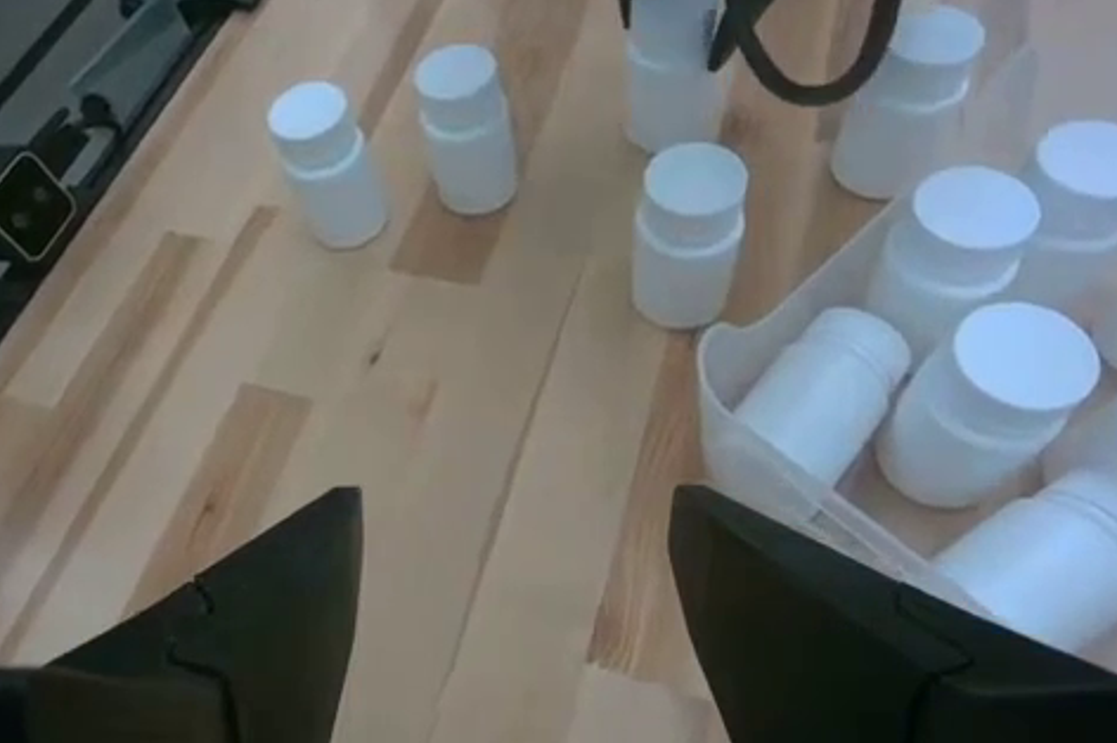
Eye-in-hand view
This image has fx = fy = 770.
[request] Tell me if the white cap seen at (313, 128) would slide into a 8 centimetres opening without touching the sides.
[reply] Yes.
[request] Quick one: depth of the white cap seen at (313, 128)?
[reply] The white cap seen at (313, 128) sits about 32.3 centimetres away.
